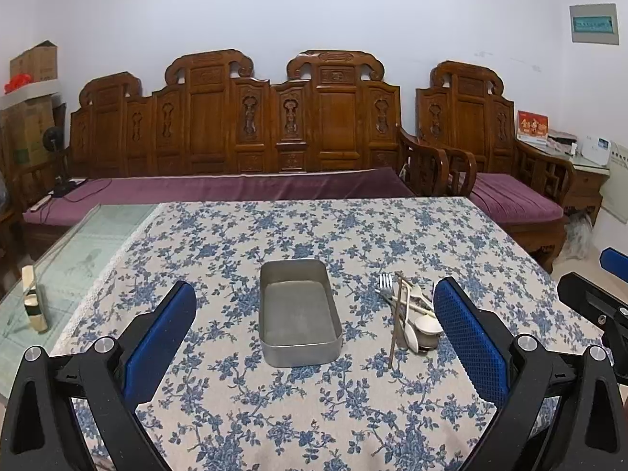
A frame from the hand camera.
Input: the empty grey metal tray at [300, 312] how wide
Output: I'd estimate 13.8cm.
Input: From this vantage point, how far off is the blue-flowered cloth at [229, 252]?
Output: Somewhere near 66.8cm.
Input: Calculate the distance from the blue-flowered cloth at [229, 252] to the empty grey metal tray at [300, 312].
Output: It's about 25.5cm.
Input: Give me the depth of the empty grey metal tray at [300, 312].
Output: Depth: 49.9cm.
